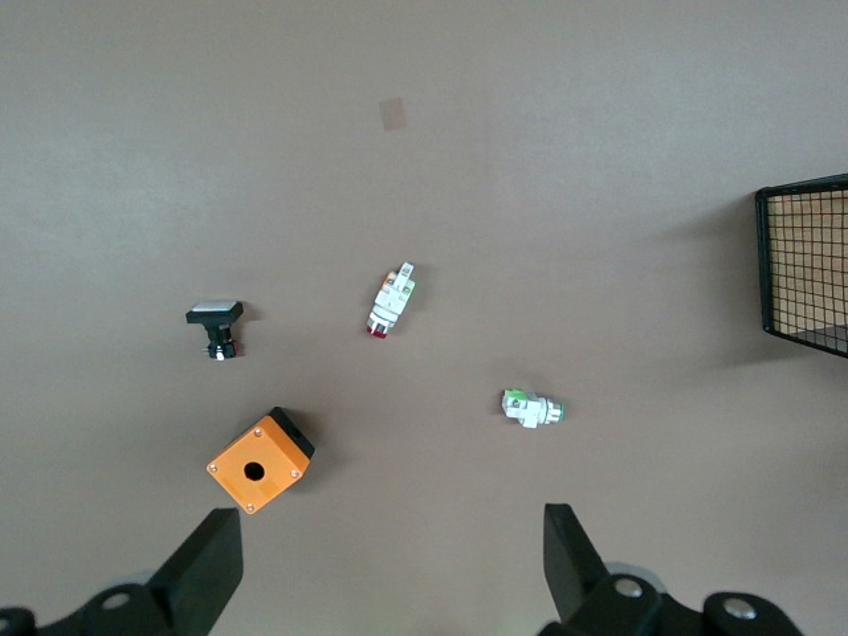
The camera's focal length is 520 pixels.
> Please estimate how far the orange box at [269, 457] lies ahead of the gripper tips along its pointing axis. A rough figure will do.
36 cm more.
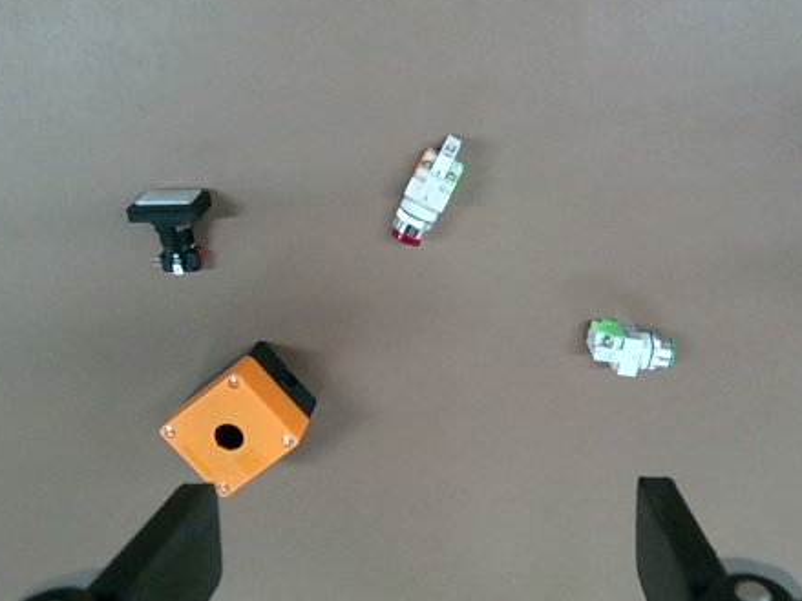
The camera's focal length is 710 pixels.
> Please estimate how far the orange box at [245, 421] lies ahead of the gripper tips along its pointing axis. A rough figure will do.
33 cm more.
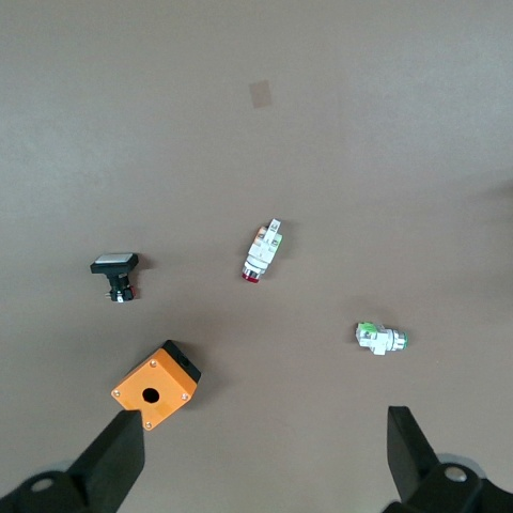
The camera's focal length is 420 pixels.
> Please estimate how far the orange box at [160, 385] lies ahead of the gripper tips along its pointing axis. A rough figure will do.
34 cm more.
